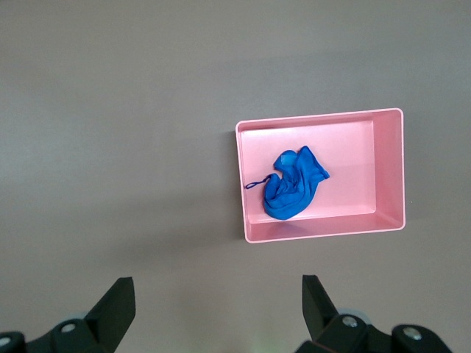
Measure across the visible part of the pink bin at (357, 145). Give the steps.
Real span ≈ 33.1 cm
Edge pixels: (241, 182), (403, 168)
Span in the image = √((403 - 241)² + (182 - 168)²) = 163 px
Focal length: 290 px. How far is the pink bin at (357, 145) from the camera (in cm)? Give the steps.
Depth = focal length × real span / span in the image = 290 × 33.1 / 163 = 58.9 cm
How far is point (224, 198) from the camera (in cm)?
65.7
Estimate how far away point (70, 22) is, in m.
0.61
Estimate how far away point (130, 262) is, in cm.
67.5
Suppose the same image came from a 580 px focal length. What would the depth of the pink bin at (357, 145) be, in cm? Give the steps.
Depth = focal length × real span / span in the image = 580 × 33.1 / 163 = 117.8 cm
